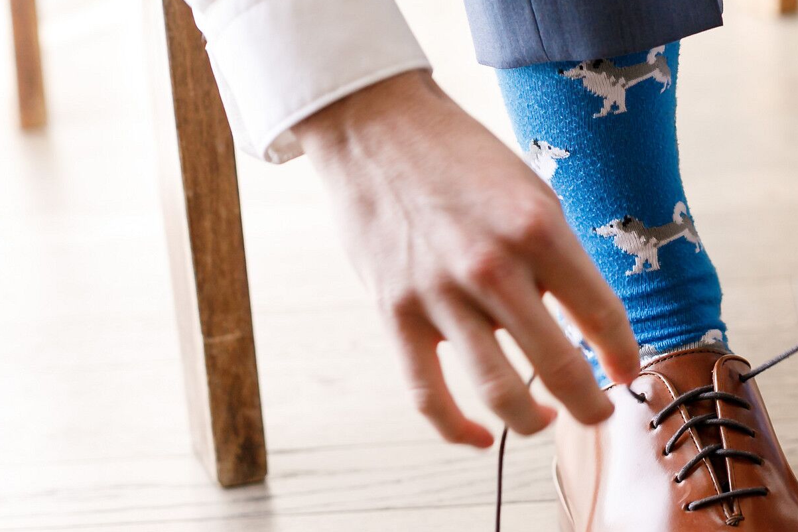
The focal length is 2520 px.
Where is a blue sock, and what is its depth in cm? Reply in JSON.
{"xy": [621, 185], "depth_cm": 112.1}
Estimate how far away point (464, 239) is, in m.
0.913
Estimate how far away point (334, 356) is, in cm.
145.6
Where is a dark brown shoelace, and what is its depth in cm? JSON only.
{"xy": [693, 425], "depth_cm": 111.5}
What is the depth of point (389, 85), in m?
0.955
